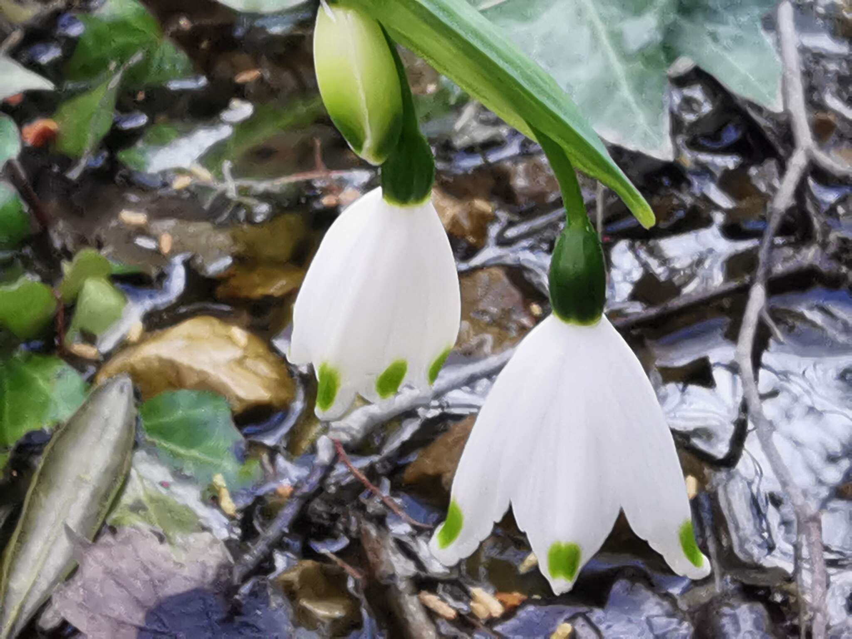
Work out how far pixel (500,459) is from the white petal seen at (567,467). 0.5 centimetres
Check if pixel (648,95) is closer to camera than pixel (402,191). True or false? False
How far away does the white petal seen at (567,467) sit from the point where this was shot? 9.9 centimetres
How far is pixel (648,95) located from pixel (645,402)? 5.4 centimetres
camera to pixel (500,459) distance pls 10.1 centimetres
